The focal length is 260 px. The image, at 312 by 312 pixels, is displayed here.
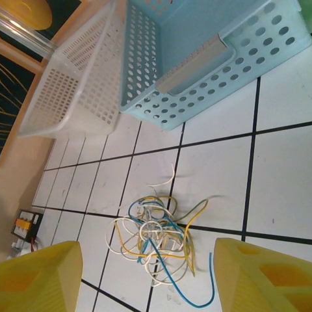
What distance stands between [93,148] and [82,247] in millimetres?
201

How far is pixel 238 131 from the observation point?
0.280 meters

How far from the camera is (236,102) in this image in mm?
298

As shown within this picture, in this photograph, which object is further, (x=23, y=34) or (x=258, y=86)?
(x=23, y=34)

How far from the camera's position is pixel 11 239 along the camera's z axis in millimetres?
693

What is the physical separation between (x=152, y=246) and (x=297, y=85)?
0.215 m

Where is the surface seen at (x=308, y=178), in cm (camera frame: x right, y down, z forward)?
(12.3, 1.8, 21.2)

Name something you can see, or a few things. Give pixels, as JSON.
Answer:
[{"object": "cables", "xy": [157, 244]}]

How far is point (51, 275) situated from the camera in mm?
66

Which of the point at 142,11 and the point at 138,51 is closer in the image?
the point at 138,51

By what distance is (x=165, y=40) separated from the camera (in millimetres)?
468

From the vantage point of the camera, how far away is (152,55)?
1.413 ft

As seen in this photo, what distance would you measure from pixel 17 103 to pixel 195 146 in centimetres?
64.7

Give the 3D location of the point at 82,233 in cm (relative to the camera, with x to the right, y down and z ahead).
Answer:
(-12.5, 13.1, 42.8)

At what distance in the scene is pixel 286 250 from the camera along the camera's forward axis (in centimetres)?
20.3

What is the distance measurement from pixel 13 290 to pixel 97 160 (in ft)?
1.436

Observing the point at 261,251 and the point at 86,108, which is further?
the point at 86,108

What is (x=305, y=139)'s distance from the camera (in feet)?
0.743
